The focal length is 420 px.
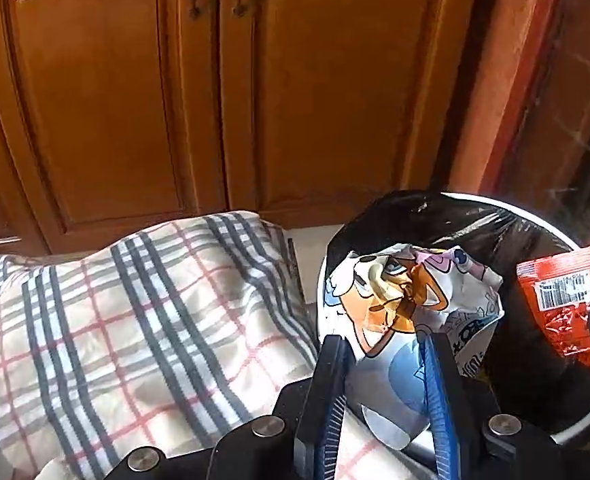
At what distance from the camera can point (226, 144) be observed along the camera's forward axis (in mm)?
768

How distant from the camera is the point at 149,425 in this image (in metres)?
0.20

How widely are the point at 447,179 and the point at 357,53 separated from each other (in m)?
0.35

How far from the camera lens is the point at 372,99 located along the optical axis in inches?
28.83

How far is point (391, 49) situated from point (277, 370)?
62.6 cm

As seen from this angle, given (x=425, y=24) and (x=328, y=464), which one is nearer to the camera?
(x=328, y=464)

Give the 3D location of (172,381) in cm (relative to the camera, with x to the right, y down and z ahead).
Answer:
(-7.1, 7.7, 22.0)

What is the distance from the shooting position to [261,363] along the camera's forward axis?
0.22 m

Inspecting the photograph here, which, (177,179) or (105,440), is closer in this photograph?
(105,440)

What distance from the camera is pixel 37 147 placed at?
0.70 meters

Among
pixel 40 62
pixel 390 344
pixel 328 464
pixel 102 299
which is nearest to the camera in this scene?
pixel 328 464

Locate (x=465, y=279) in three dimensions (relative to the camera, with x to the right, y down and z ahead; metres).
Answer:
(0.056, 0.013, 0.130)

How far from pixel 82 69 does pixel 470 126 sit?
723 millimetres

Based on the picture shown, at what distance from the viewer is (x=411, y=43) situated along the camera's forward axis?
25.93 inches

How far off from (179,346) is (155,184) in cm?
63.1

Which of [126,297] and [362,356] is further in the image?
[126,297]

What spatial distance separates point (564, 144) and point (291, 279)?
2.166ft

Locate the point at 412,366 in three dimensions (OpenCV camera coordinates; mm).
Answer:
(32, 35, 111)

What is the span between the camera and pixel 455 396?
0.261 feet

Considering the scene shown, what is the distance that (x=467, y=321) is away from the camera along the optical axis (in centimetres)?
12.2

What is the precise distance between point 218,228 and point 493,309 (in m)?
0.23

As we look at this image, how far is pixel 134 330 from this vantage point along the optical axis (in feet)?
0.81

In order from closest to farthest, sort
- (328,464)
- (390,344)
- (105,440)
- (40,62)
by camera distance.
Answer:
1. (328,464)
2. (390,344)
3. (105,440)
4. (40,62)
